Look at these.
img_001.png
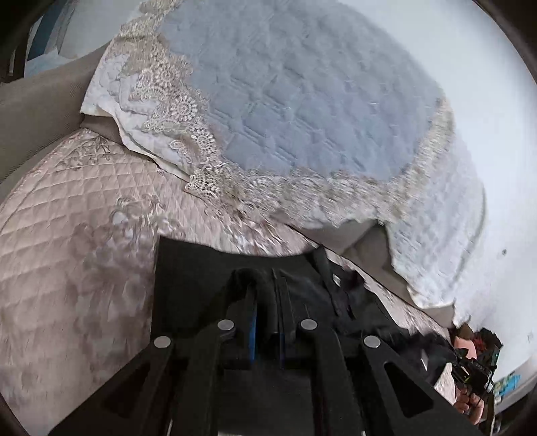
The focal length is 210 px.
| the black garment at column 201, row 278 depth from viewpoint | 22 cm |
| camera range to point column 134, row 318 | 16 cm |
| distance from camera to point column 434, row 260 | 47 cm |
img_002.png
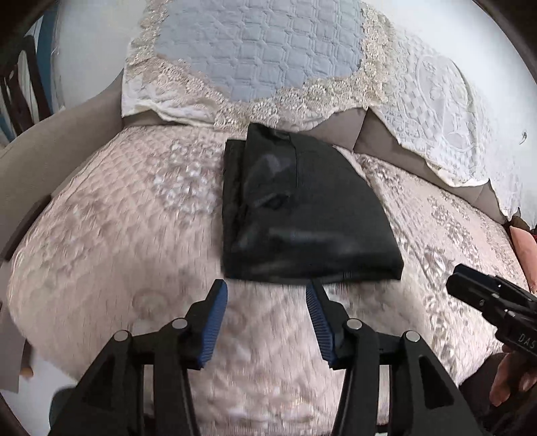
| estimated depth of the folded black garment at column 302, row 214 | 18 cm |
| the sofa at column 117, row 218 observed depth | 21 cm |
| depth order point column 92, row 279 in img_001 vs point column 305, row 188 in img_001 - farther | point column 305, row 188 in img_001 |
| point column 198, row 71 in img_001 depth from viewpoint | 24 cm |
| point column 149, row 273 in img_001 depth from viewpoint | 20 cm |
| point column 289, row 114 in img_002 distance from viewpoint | 44 cm |
